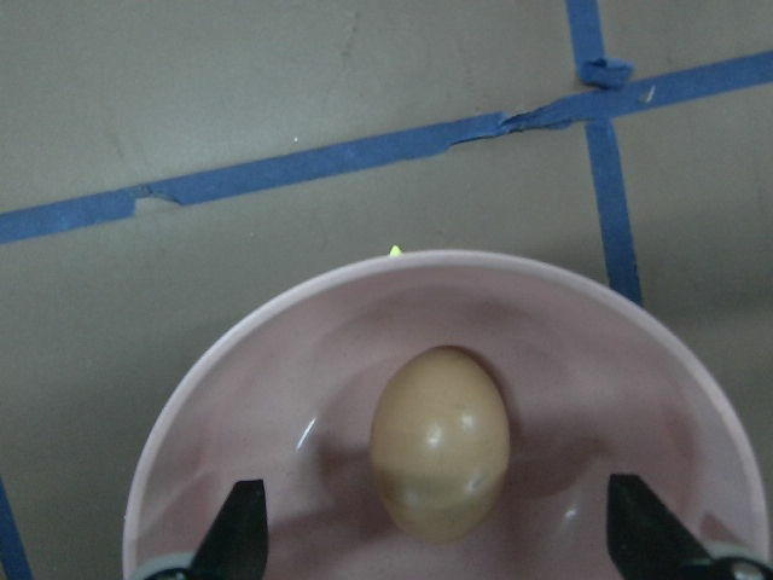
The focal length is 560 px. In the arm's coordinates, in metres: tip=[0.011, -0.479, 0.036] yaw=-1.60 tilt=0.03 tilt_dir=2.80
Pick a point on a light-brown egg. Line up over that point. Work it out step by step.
Light-brown egg: pixel (441, 429)
Going straight down, the gripper lands at: (432, 486)
Error right in the image ≈ 0.004 m
Error up in the image ≈ 0.016 m
Image right, in the arm's axes = (cos(yaw), sin(yaw)) = (cos(-1.60), sin(-1.60)) = (-0.029, -1.000)
Image up, in the arm's axes = (-sin(yaw), cos(yaw)) = (1.000, -0.029)
Move = error right × image right + error up × image up = 0.004 × (-0.029, -1.000) + 0.016 × (1.000, -0.029) = (0.016, -0.004) m
New position = tip + move = (0.011, -0.479) + (0.016, -0.004) = (0.027, -0.483) m
Distance to move = √(0.016² + (-0.004)²) = 0.016 m
Lined up already (within 0.02 m)? 0.016 < 0.02, so yes
